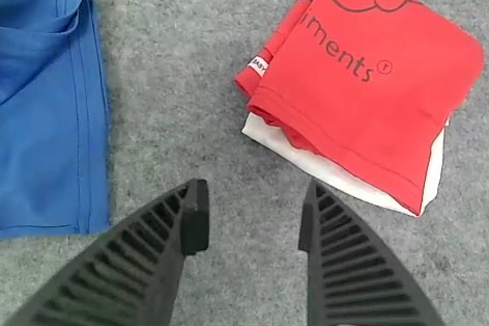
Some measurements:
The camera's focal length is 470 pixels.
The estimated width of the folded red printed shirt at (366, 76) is 169mm.
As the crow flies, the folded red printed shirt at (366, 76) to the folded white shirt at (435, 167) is 95mm.
